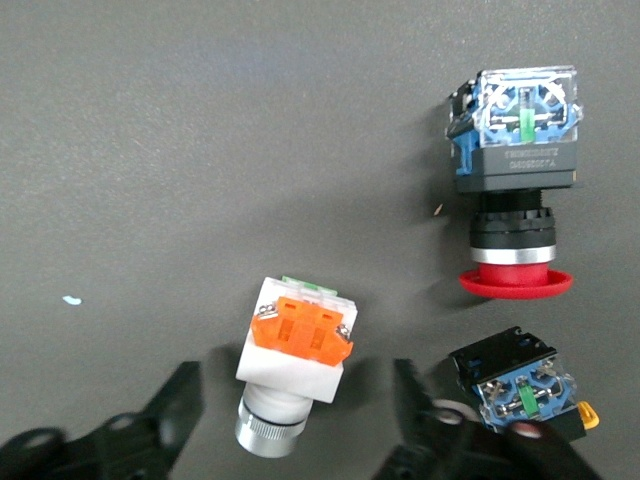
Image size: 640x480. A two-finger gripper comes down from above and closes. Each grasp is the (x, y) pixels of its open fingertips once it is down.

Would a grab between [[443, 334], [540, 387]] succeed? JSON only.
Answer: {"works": false, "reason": "finger_hits_object"}

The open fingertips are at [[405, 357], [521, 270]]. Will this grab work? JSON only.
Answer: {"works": false, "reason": "misses"}

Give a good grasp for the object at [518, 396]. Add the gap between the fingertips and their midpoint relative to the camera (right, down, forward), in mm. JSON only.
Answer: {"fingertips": [[444, 418], [563, 330]], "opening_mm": 63, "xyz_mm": [78, 56, 166]}

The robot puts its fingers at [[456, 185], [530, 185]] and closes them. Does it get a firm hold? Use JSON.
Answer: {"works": false, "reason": "too_narrow"}

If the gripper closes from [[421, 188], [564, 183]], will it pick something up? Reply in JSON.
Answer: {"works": true}

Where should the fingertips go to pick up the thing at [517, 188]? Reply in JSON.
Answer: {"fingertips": [[394, 188], [589, 183]]}

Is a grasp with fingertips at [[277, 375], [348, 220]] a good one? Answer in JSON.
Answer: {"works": false, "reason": "finger_hits_object"}

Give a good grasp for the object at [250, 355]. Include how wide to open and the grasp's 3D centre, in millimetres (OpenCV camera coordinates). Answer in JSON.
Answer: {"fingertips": [[219, 339], [356, 374]], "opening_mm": 59, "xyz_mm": [-14, 47, 160]}

